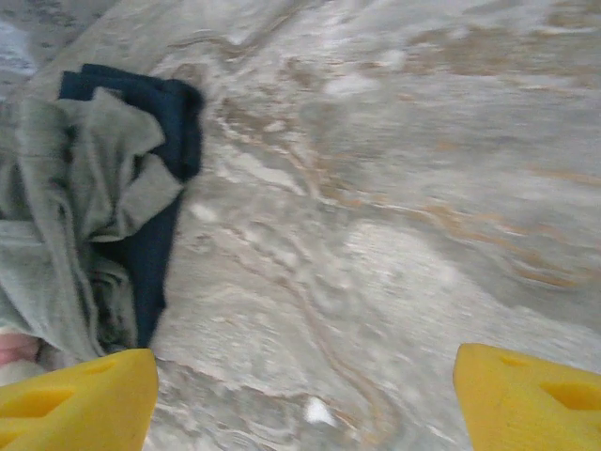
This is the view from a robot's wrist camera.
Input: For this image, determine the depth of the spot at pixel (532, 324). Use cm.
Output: It's about 18.3 centimeters away.
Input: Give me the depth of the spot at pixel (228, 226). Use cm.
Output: It's 29.5 centimeters away.
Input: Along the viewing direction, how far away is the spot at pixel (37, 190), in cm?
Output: Its depth is about 28.3 centimeters.
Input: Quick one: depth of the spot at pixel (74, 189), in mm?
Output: I'd say 299 millimeters.
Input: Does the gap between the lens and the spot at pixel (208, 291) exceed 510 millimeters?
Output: nope
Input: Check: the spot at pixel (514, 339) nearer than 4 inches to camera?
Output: nope
